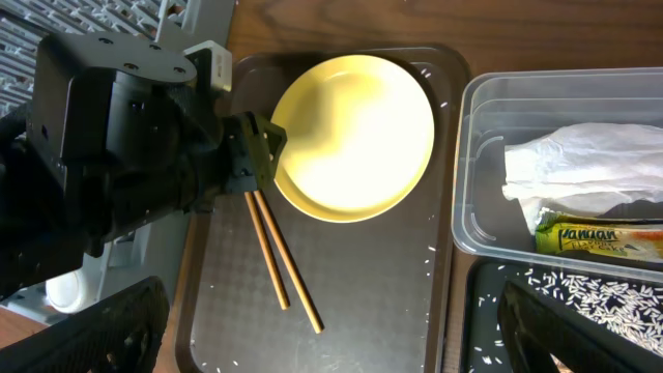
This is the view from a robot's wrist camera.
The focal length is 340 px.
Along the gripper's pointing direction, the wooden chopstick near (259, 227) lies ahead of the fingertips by 10 inches.
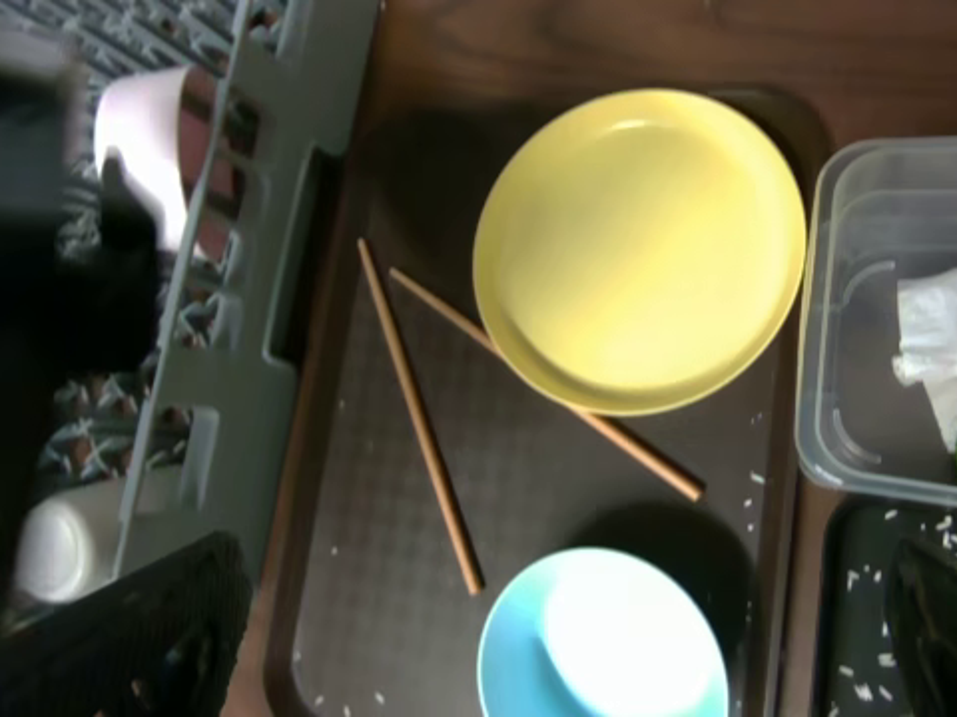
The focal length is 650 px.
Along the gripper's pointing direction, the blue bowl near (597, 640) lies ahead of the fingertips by 7 inches.
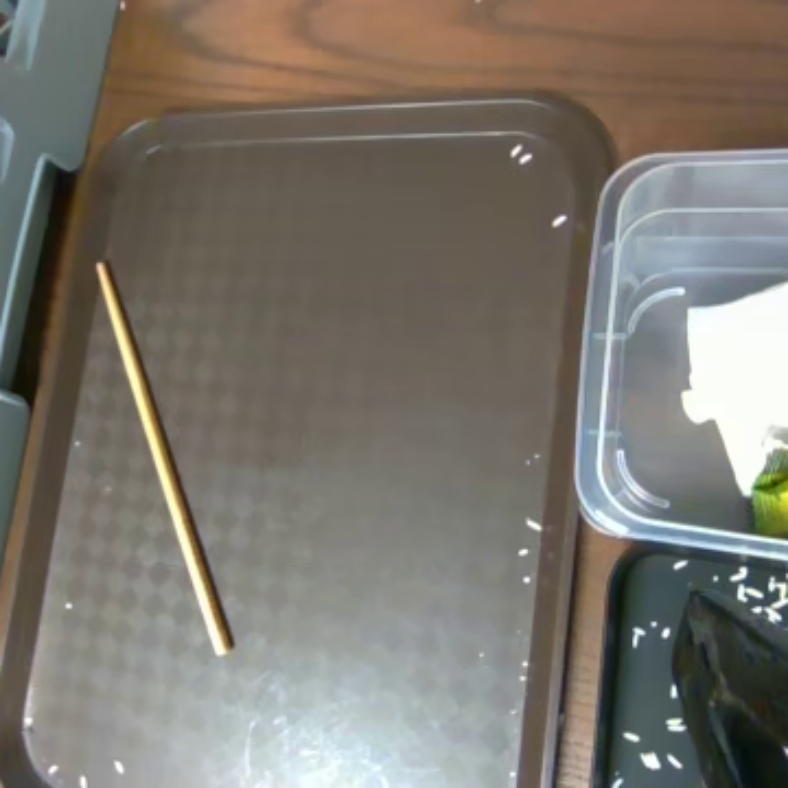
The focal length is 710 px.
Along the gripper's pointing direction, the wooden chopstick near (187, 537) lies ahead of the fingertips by 10 inches.
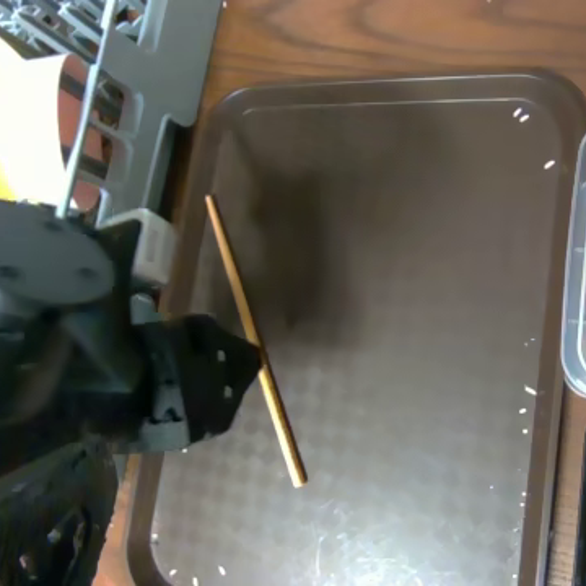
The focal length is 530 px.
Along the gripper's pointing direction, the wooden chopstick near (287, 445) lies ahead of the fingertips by 9 inches.
